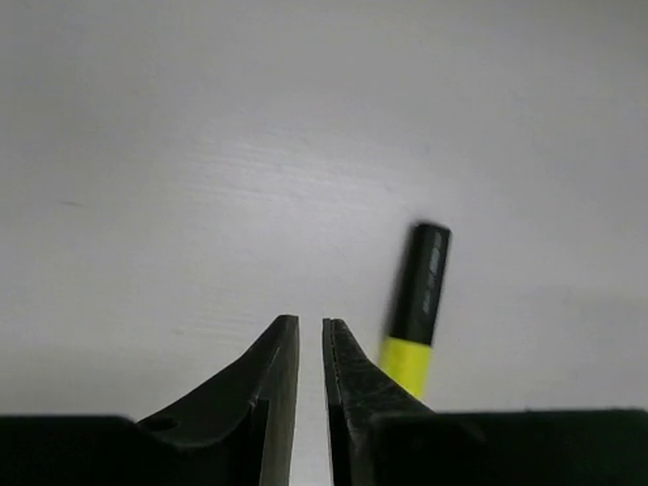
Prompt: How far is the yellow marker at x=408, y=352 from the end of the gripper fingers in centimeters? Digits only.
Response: 16.3

